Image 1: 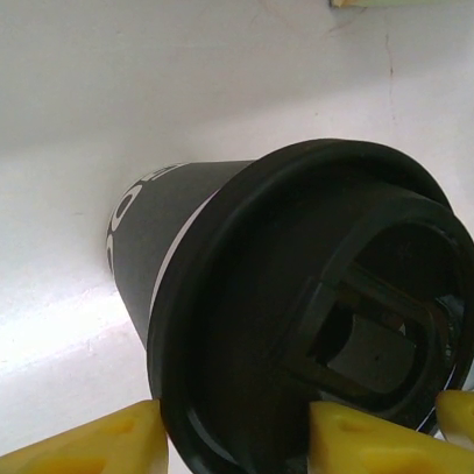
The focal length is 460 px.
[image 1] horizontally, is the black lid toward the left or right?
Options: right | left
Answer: right
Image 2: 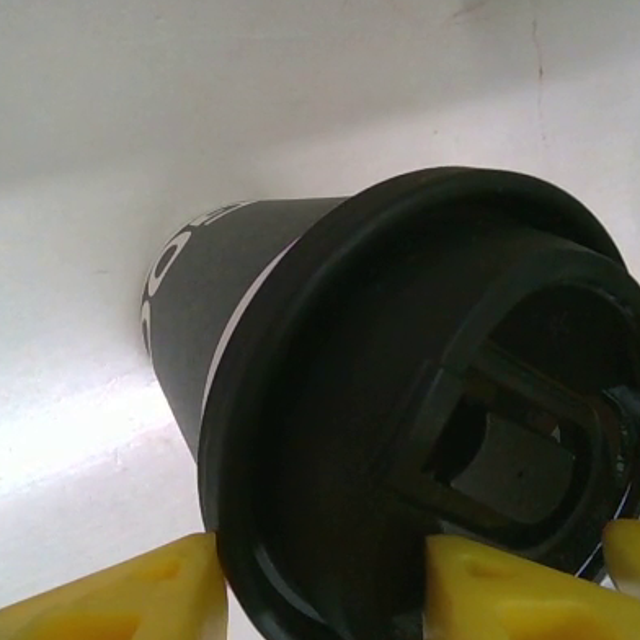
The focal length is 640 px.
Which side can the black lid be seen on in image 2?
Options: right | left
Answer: right
